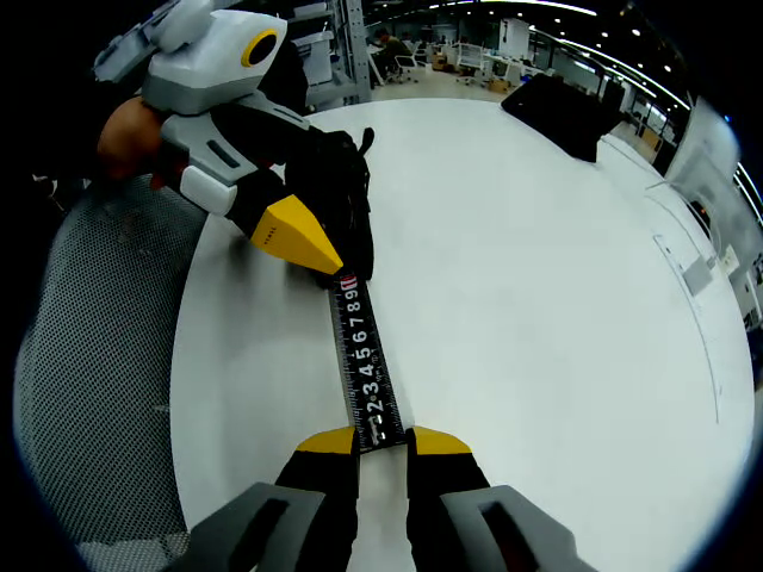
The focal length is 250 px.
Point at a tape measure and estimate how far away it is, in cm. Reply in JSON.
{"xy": [370, 393], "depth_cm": 11.5}
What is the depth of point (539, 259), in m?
0.176
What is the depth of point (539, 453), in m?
0.109
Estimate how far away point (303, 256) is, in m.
0.129
